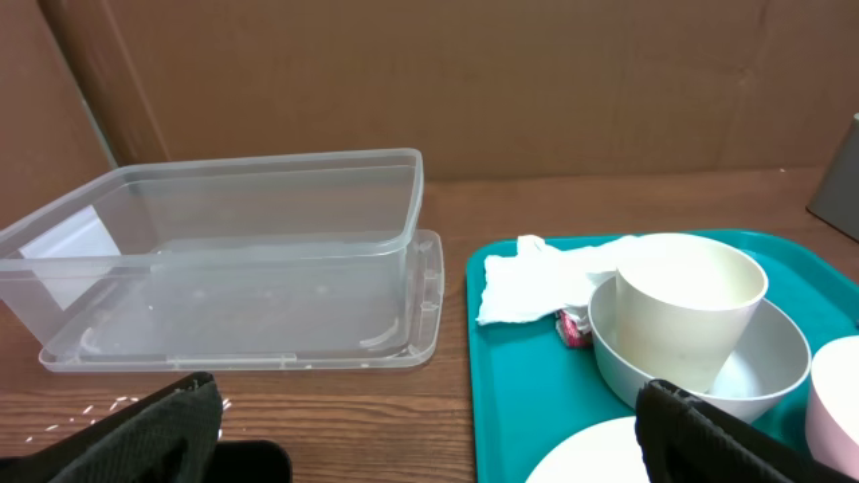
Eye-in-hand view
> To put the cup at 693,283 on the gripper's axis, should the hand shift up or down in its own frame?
Down.
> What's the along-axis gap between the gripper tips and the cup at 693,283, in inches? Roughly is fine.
6 in.
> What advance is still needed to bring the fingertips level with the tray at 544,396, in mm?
143 mm.
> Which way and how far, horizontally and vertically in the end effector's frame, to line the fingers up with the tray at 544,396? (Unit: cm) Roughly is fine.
Right 7 cm, then down 15 cm.
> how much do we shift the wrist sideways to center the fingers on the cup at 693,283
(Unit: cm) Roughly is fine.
Right 16 cm.
